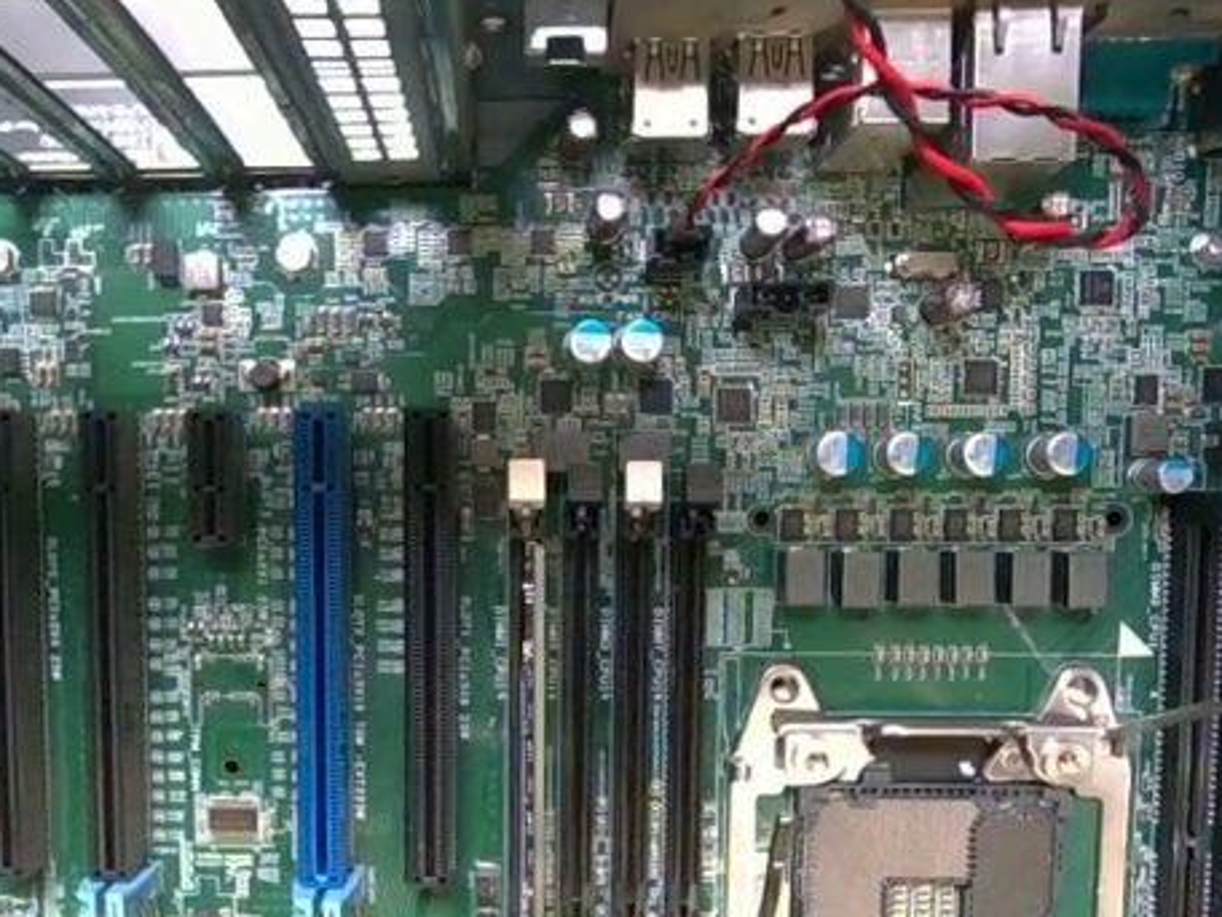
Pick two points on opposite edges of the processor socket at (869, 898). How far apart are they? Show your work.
Real span ≈ 7.7 cm
Edges: (728, 896), (1125, 904)
Span in pixels = √((1125 - 728)² + (904 - 896)²) = 397 px
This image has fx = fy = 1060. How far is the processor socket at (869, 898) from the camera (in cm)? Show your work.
Depth = focal length × real span / span in pixels = 1060 × 7.7 / 397 = 20.6 cm
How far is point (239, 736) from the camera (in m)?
0.21
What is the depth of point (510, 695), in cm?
20.5
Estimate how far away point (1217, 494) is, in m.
0.18
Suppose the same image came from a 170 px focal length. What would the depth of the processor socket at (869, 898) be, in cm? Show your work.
Depth = focal length × real span / span in pixels = 170 × 7.7 / 397 = 3.3 cm
